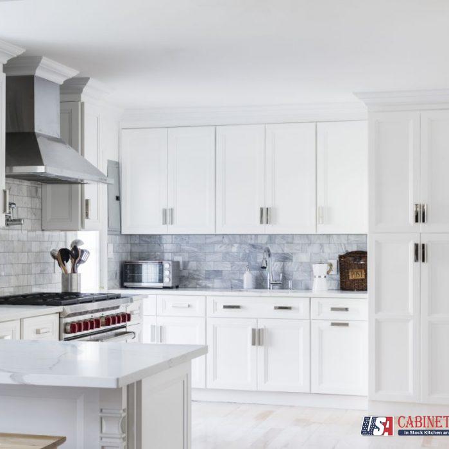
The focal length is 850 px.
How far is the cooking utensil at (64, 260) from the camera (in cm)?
597.7
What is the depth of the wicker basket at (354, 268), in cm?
663.3
